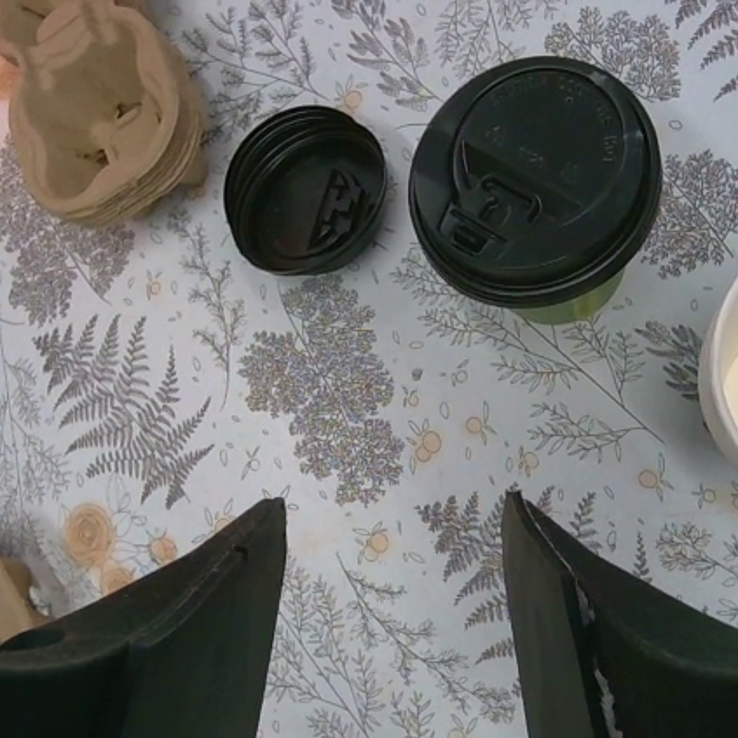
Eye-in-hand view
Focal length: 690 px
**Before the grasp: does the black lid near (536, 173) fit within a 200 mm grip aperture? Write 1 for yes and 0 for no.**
1

